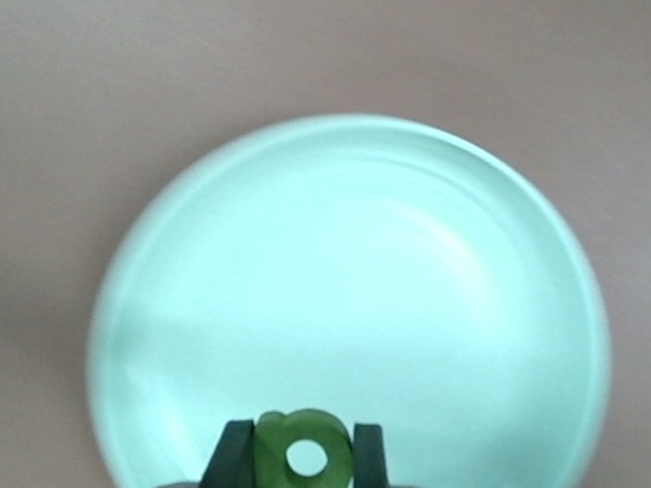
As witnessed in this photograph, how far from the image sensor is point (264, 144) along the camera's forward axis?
0.769 ft

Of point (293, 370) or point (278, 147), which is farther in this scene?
point (293, 370)

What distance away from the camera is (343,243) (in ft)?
0.841

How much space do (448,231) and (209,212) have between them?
0.317 ft

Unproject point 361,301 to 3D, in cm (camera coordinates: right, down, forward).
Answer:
(1.5, 2.4, 25.9)

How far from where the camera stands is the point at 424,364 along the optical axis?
0.264m

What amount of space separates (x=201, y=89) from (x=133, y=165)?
4.1cm

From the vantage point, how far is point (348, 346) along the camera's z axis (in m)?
0.261

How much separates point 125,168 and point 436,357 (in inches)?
5.91

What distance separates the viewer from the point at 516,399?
0.864ft

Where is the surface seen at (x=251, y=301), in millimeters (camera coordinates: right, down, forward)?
(-30, 23, 256)

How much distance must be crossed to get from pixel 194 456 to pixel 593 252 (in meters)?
0.191

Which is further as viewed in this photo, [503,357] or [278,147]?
[503,357]

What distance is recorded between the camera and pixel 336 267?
0.844 feet

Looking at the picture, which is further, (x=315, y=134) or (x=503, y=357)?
(x=503, y=357)

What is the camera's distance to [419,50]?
0.843 feet

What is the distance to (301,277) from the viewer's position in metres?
0.257

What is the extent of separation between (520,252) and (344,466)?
134 mm

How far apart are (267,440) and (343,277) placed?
4.43 inches

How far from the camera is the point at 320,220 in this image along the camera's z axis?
10.02 inches

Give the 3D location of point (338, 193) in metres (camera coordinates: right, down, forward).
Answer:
(0.005, -0.021, 0.253)
